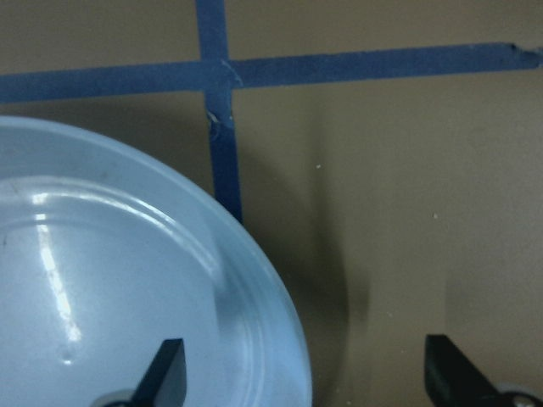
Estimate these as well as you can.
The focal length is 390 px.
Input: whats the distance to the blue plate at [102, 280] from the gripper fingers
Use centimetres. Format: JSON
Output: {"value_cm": 8.5}
